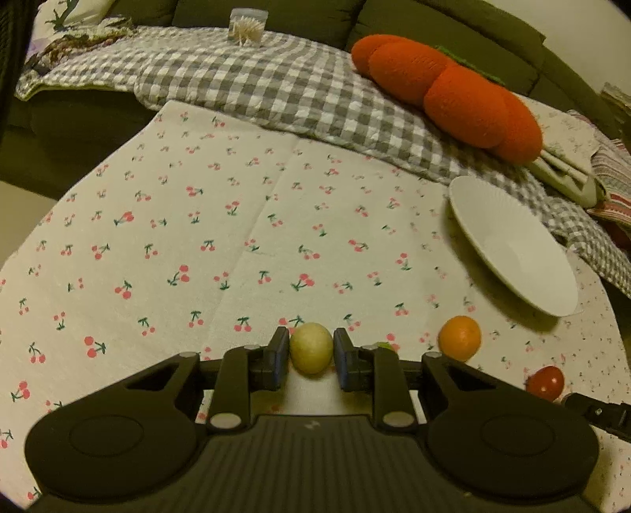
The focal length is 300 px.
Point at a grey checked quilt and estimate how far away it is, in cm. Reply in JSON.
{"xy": [299, 86], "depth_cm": 33.3}
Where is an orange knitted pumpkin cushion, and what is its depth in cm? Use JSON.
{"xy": [476, 111], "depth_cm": 30.4}
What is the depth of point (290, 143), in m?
0.332
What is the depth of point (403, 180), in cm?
33.7
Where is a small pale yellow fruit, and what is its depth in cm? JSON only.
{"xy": [312, 341], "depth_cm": 15.3}
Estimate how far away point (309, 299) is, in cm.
20.5
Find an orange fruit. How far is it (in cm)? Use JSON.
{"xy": [461, 335], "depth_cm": 18.8}
